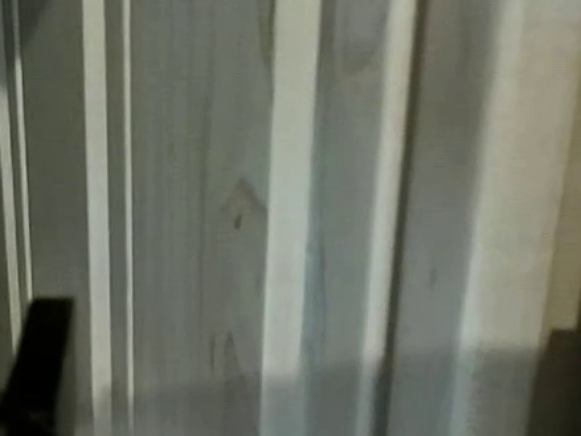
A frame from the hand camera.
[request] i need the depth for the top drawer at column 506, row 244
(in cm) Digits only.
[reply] 17.7
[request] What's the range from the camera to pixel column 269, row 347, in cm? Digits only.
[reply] 25.3
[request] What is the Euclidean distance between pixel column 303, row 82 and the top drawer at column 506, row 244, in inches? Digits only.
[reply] 2.6
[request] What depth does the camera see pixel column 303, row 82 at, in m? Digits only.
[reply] 0.220
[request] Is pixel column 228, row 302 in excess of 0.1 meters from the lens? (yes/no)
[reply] Yes.
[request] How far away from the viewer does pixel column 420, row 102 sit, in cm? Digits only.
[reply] 18.5
